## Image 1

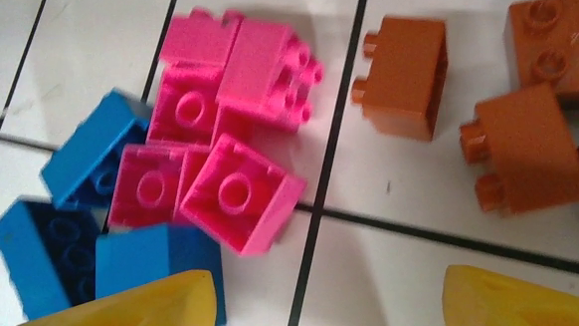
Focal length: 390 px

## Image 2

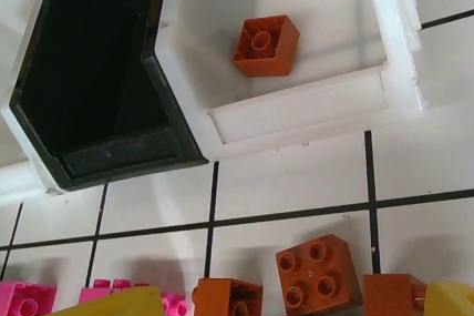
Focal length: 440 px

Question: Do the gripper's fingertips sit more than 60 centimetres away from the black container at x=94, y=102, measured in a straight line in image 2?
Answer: no

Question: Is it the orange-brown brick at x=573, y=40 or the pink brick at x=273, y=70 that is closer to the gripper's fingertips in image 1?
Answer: the pink brick

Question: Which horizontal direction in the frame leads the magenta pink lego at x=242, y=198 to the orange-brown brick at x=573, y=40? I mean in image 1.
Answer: right

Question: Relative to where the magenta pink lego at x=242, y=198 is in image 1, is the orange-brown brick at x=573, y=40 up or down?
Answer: up

